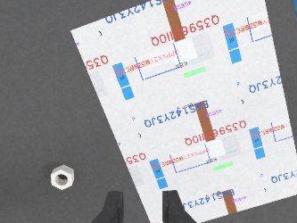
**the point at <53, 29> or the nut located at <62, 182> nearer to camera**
The point at <53, 29>

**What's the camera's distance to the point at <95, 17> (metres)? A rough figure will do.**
0.33 m

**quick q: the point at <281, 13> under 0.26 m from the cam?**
No

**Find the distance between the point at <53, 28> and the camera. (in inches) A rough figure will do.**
13 in

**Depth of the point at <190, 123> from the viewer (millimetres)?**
376 mm

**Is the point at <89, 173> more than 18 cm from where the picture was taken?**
Yes

